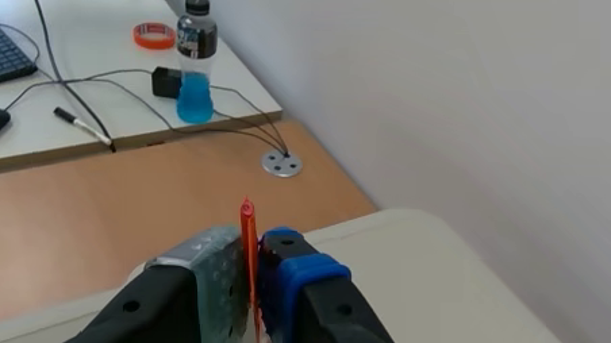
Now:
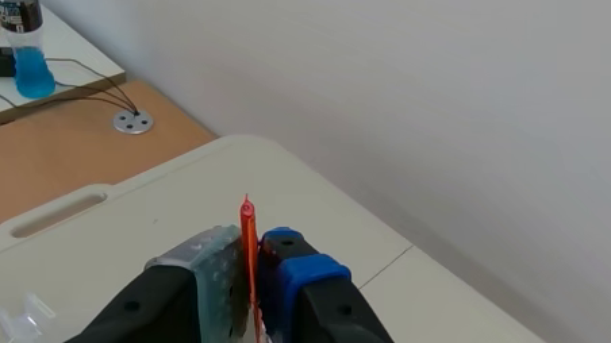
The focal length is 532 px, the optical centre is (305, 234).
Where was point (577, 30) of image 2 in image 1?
out of view
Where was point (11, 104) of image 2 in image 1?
[168, 126]
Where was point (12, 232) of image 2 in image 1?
hidden
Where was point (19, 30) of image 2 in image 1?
[193, 56]
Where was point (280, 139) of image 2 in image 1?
[439, 214]
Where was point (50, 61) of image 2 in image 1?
[213, 89]
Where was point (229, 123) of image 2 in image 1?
[382, 184]
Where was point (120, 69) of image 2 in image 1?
[278, 107]
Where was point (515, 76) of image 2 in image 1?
out of view
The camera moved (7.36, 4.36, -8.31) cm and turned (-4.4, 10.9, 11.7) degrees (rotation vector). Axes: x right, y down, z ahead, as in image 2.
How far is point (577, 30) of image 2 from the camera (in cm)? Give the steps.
Same point in image 1: out of view, so can't triangulate
Depth ≈ 50.9 cm
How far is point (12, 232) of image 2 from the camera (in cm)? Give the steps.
Same point in image 1: hidden, so can't triangulate
Depth ≈ 52.4 cm
